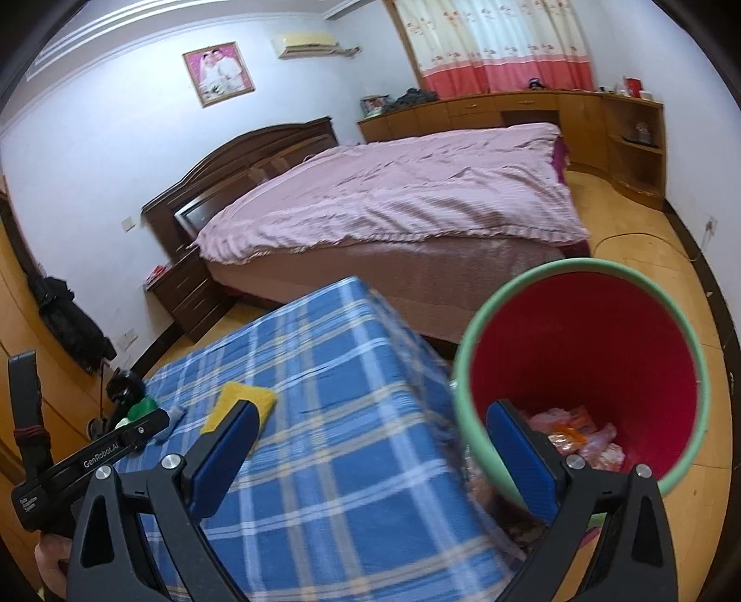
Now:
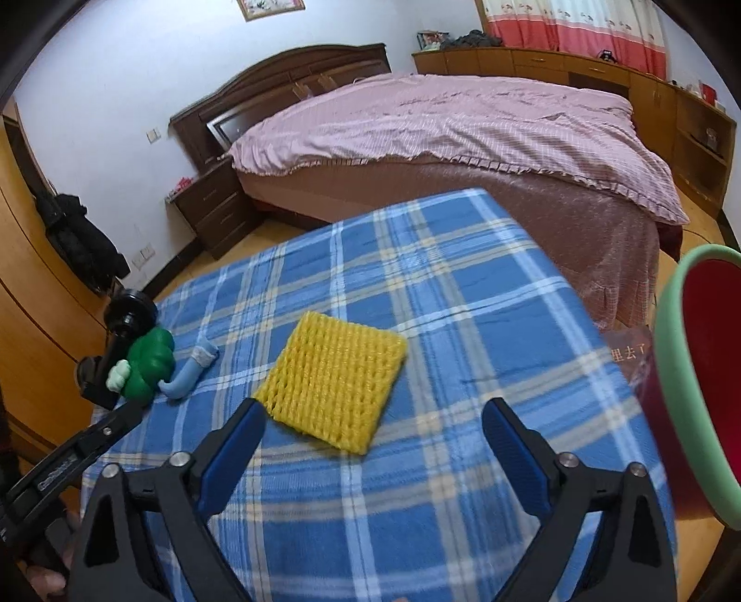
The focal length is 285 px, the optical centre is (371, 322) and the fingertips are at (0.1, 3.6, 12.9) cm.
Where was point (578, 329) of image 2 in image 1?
[379, 373]
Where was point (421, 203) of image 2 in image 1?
[309, 297]
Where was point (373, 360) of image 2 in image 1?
[259, 406]
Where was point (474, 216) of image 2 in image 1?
[337, 303]
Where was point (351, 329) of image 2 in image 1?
[248, 389]
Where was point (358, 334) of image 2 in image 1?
[254, 392]
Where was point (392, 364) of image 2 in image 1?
[268, 407]
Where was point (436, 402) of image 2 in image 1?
[286, 425]
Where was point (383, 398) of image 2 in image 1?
[261, 425]
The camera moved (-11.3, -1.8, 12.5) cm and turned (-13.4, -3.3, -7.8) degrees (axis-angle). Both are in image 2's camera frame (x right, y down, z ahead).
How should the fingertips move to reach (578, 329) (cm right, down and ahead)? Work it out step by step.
Match in image 1: (379, 373)
Lens distortion: too large to triangulate
Estimated depth ≈ 14.9 cm
Right of the camera ≈ 13.4 cm
Down from the camera ≈ 0.5 cm
Offset = (right, down, depth) - fingertips = (13.4, 0.5, 14.9) - (0.1, 3.6, 12.9) = (13.3, -3.1, 2.0) cm
Would the fingertips close on that exact spot? no
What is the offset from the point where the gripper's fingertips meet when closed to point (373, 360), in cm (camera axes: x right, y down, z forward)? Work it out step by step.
Match in image 1: (259, 406)
Lens distortion: too large to triangulate
Estimated depth ≈ 16.4 cm
Right of the camera = (x - centre x) × depth / focal length = (373 - 371) × 16.4 / 285 = 0.1 cm
Down from the camera = (y - centre y) × depth / focal length = (360 - 322) × 16.4 / 285 = 2.2 cm
Offset = (right, down, depth) - fingertips = (0.1, 2.2, 16.4) - (0.1, 3.6, 12.9) = (0.0, -1.4, 3.5) cm
Would the fingertips close on that exact spot? no
